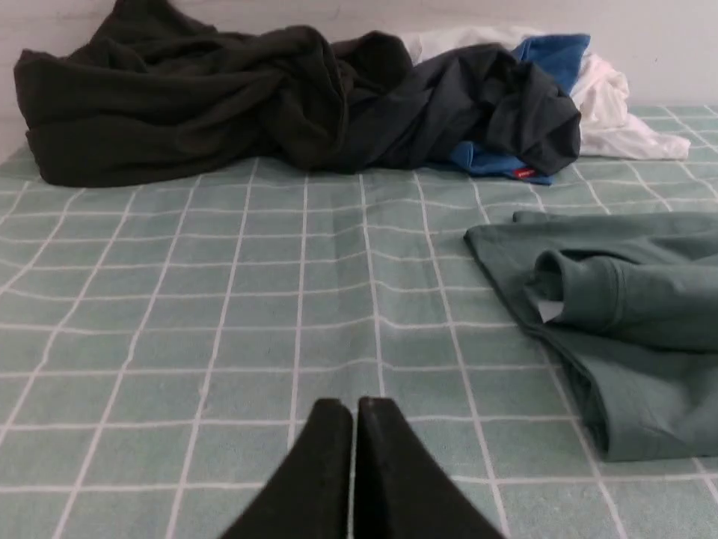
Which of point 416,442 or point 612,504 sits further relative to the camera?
point 612,504

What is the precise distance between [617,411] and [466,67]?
1.298ft

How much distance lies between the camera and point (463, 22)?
2.402 feet

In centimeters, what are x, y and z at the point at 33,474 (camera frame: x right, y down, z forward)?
(-15.3, 9.6, 31.4)

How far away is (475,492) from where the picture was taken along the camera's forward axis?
0.307 m

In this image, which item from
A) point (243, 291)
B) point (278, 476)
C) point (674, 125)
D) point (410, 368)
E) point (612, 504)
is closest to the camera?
point (278, 476)

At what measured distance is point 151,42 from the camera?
0.644 meters

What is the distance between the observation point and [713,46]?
0.745m

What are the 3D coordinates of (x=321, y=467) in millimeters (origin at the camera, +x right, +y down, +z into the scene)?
(-5, 26, 89)

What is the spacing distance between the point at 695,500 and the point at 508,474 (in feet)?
0.265

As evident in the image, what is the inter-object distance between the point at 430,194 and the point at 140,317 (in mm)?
263

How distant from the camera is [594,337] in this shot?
14.63 inches

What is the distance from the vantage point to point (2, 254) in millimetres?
484

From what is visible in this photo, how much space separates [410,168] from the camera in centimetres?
61.2

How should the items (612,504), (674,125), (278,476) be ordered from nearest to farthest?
1. (278,476)
2. (612,504)
3. (674,125)

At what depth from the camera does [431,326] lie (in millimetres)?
416

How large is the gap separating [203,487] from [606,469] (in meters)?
0.187

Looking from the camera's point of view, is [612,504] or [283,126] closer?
[612,504]

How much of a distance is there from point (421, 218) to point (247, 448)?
0.866 feet

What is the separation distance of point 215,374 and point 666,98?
0.639 meters

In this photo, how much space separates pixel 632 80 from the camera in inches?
30.17

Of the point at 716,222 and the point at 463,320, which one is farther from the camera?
the point at 716,222

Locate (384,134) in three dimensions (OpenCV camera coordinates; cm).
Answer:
(2.2, -11.7, 58.9)
